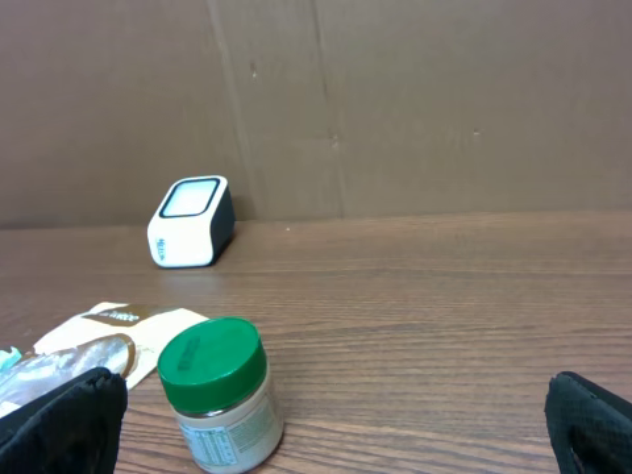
the point at [121, 113] distance to camera: 70.0 cm
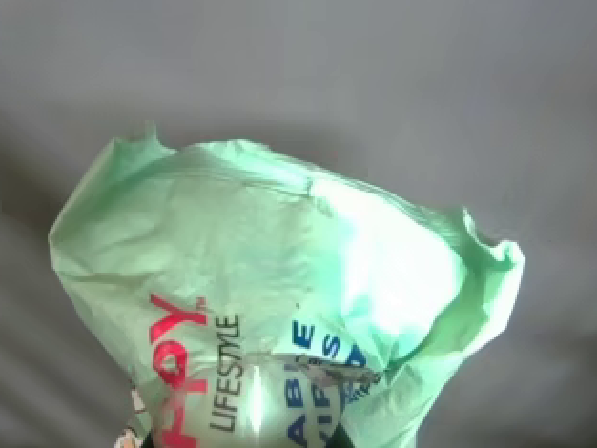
the point at [376, 172] distance to camera: 18.5 cm
